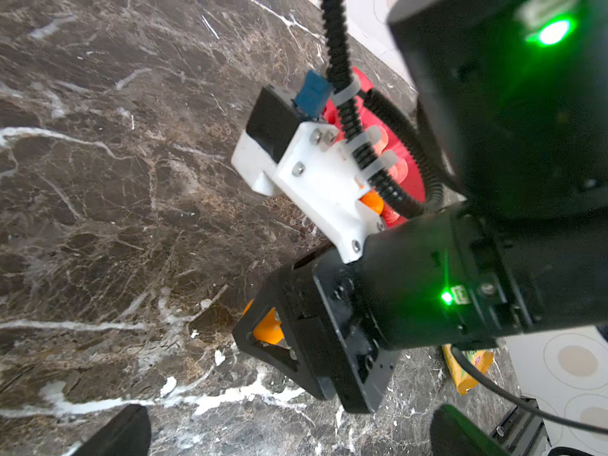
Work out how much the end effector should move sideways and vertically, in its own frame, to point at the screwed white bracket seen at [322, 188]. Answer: 1 in to the right, then 2 in up
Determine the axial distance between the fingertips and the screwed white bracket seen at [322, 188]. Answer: approximately 3 in
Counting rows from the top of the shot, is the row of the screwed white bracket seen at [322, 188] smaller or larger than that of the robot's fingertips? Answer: smaller
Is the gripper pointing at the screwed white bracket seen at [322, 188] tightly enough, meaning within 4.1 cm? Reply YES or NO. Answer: NO
